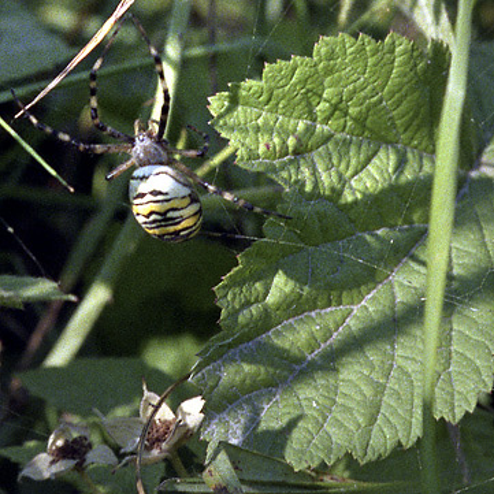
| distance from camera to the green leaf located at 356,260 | 15.4 centimeters. |
